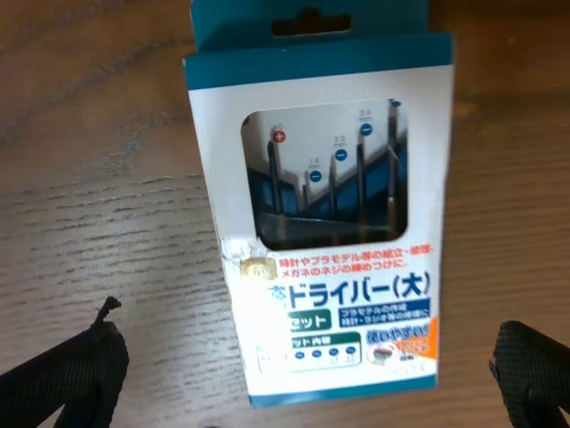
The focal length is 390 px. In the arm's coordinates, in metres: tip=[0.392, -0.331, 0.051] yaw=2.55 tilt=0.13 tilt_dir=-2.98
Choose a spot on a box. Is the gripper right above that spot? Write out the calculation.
Box: pixel (318, 76)
Going straight down, the gripper lands at: (295, 278)
Error right in the picture: about 0.006 m
Error up in the picture: about 0.064 m
Picture right, in the arm's axes = (cos(yaw), sin(yaw)) = (cos(2.55), sin(2.55)) = (-0.830, 0.558)
Picture up, in the arm's axes = (-sin(yaw), cos(yaw)) = (-0.558, -0.830)
Move = error right * picture right + error up * picture up = 0.006 * (-0.830, 0.558) + 0.064 * (-0.558, -0.830) = (-0.041, -0.050) m
New position = tip + move = (0.392, -0.331) + (-0.041, -0.050) = (0.351, -0.381) m
Length of the move = sqrt((-0.041)^2 + (-0.050)^2) = 0.065 m
Lined up (within 0.02 m)? 0.065 >= 0.02, so no
